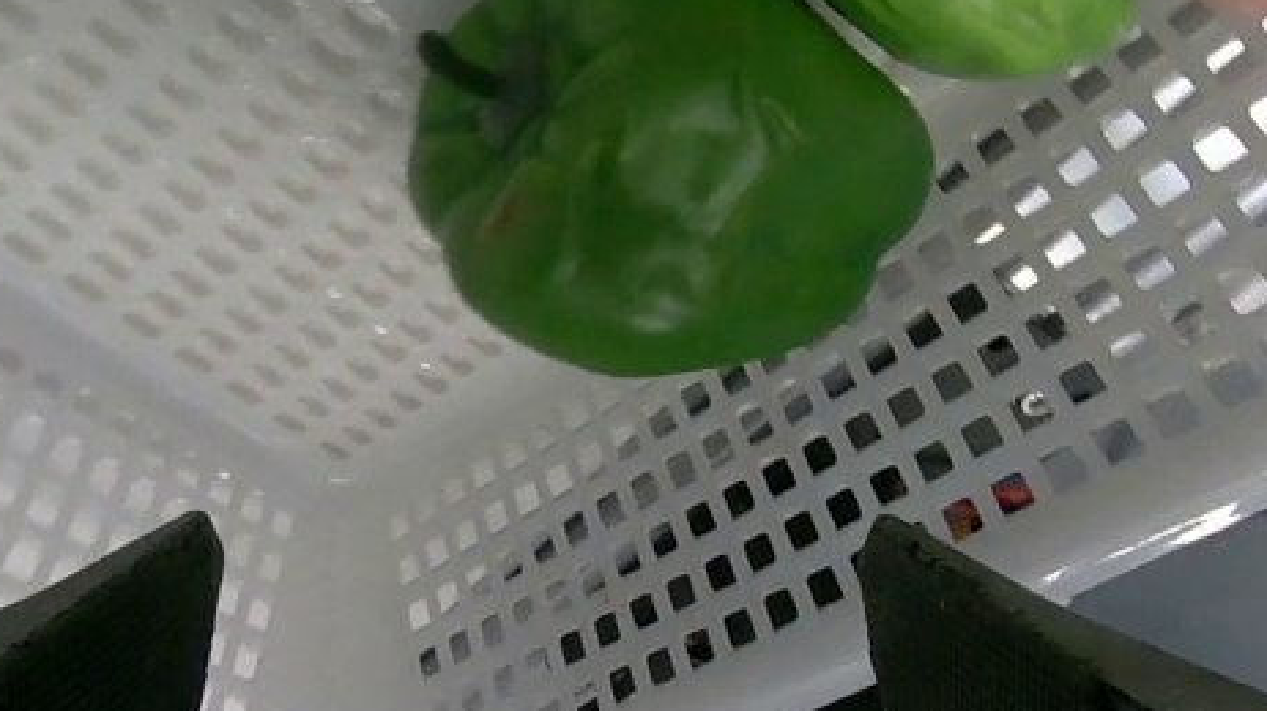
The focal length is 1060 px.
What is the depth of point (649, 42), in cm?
17.7
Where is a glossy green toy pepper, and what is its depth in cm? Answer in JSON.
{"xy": [666, 179], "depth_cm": 18.1}
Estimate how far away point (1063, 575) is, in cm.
19.9
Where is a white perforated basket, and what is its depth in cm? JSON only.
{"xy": [45, 261], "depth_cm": 26.2}
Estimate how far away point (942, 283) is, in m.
0.237
